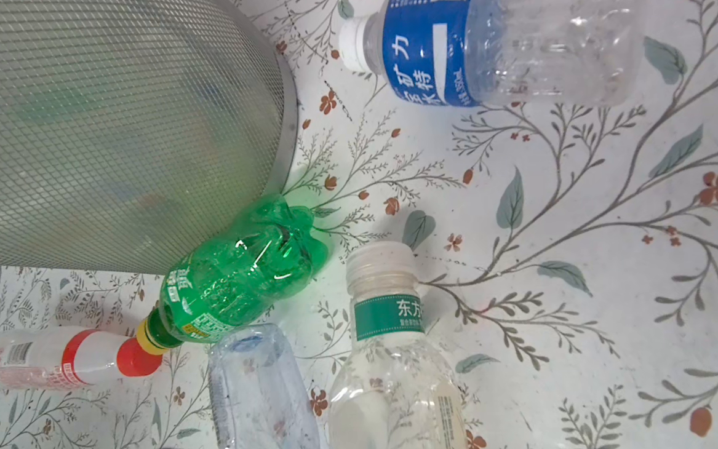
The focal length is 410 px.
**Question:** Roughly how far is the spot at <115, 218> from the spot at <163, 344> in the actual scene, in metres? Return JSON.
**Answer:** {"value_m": 0.100}

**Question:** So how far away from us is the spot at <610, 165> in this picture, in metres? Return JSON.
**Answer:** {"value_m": 0.203}

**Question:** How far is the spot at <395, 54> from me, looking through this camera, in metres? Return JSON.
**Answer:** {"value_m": 0.221}

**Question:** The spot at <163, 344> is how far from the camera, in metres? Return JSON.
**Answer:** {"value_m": 0.316}

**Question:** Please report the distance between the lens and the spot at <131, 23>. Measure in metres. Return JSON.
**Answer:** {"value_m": 0.224}

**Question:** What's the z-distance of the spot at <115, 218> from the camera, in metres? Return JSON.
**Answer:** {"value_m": 0.267}

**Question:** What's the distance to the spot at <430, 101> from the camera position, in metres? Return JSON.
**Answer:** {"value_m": 0.238}

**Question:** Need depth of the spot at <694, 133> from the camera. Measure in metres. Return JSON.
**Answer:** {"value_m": 0.185}

